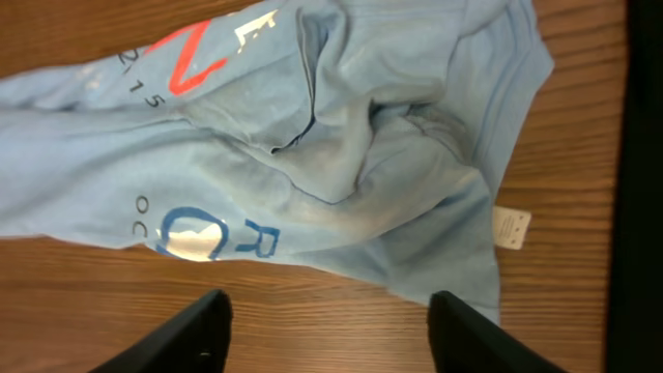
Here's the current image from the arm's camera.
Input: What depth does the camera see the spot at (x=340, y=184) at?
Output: Around 8.7 inches
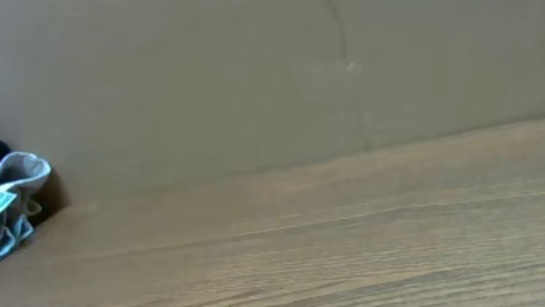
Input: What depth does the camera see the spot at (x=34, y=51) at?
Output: Around 27.5 inches
